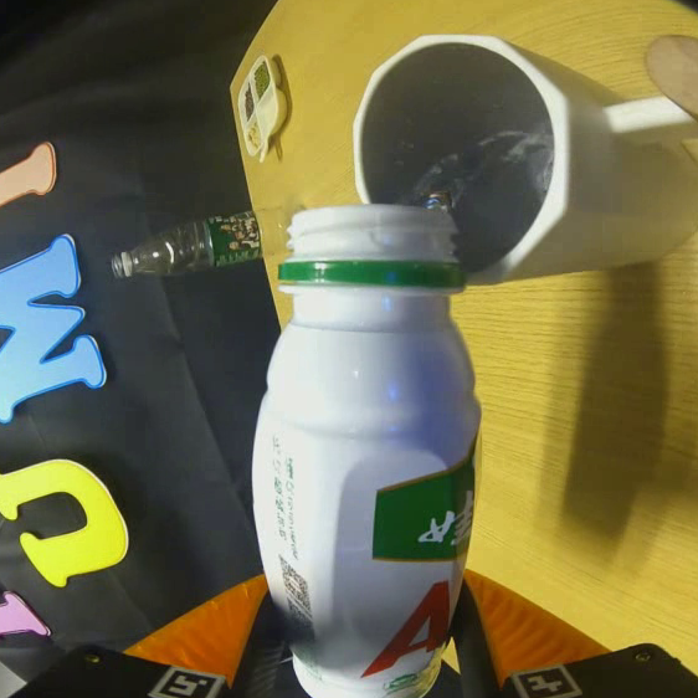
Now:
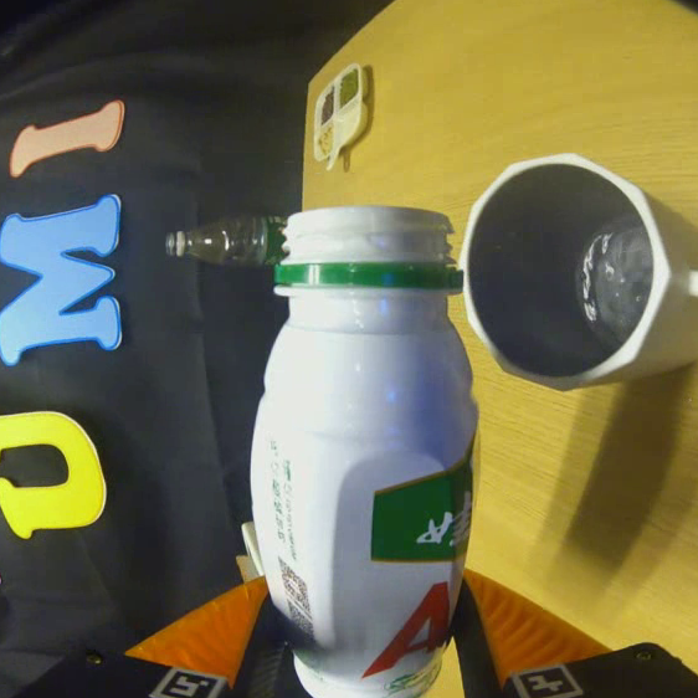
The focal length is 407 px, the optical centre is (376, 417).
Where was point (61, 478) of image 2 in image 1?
[81, 523]
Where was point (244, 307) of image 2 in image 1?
[213, 318]
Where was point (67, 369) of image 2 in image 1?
[61, 415]
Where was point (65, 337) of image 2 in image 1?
[51, 384]
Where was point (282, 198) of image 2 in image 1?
[229, 201]
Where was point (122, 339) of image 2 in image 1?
[107, 375]
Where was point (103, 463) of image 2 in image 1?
[117, 500]
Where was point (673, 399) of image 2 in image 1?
[661, 299]
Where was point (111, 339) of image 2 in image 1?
[96, 377]
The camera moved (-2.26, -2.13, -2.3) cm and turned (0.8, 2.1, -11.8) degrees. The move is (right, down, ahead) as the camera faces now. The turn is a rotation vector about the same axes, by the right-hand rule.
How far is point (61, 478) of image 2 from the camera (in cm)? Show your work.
Same point in image 1: (81, 523)
Lens distortion: too large to triangulate
Estimated depth ≈ 63.8 cm
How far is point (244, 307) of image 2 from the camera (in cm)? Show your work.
Same point in image 1: (213, 318)
Lens distortion: too large to triangulate
Estimated depth ≈ 70.6 cm
